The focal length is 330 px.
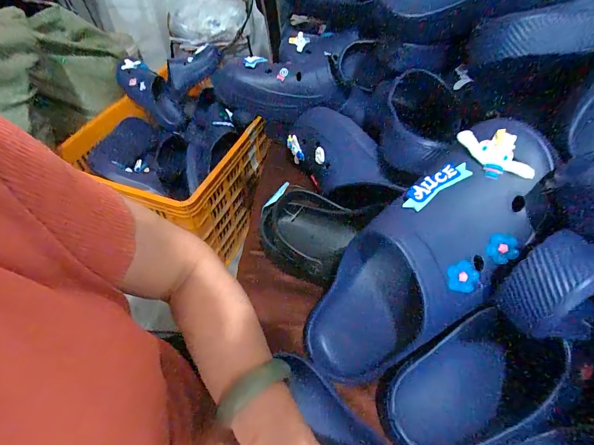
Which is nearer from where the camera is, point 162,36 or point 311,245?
point 311,245

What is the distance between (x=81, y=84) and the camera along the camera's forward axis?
3.434ft

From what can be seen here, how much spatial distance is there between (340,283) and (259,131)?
73.4cm

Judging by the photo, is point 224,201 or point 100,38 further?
point 100,38

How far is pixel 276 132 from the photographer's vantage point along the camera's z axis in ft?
2.98

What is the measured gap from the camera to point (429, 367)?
0.33 m

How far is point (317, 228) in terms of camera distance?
439mm

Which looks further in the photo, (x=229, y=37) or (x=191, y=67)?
(x=229, y=37)

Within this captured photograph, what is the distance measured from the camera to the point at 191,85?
44.86 inches

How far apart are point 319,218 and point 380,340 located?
17.1 centimetres

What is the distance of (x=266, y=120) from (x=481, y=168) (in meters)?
0.72

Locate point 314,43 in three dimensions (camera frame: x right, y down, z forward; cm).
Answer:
(3.4, -33.7, 61.9)

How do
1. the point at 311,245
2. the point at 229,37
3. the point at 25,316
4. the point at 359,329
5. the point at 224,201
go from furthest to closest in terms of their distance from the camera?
1. the point at 229,37
2. the point at 224,201
3. the point at 311,245
4. the point at 359,329
5. the point at 25,316

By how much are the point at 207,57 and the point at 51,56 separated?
0.46 metres

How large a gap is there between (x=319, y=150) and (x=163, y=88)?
2.766 feet

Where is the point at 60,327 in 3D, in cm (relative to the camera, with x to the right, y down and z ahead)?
(-13.1, 5.8, 18.3)

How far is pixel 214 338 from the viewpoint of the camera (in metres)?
0.29

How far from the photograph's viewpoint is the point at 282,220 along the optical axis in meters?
0.45

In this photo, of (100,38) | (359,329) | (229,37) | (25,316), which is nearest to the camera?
(25,316)

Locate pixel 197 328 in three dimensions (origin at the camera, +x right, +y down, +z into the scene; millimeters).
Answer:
(-88, 94, 291)

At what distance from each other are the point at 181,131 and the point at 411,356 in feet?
3.35

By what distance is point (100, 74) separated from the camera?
1.06 meters

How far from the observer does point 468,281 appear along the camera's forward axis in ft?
0.86
